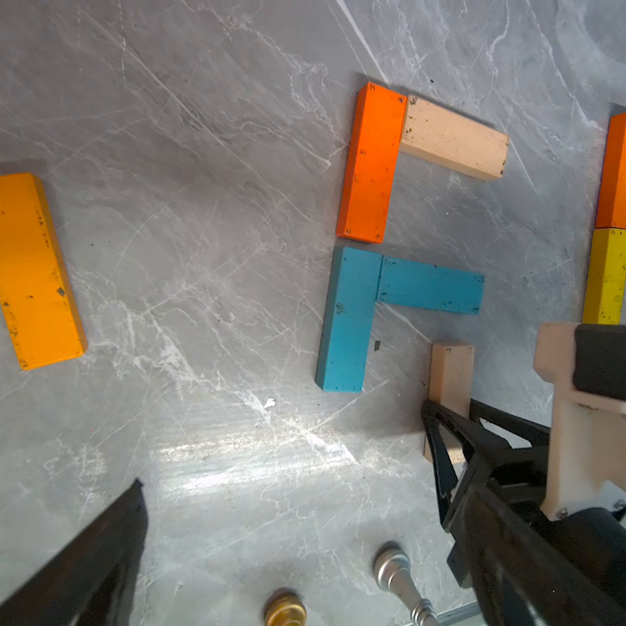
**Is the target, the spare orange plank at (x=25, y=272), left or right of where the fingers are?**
Left for the spare orange plank at (x=25, y=272).

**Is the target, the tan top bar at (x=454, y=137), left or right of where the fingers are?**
Right for the tan top bar at (x=454, y=137).

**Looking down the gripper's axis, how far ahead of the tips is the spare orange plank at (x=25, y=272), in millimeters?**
About 97 mm along the axis.

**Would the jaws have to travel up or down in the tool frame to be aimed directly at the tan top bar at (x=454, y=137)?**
Move the gripper up.

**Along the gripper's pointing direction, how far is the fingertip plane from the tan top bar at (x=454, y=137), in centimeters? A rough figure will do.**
Around 20 cm forward.

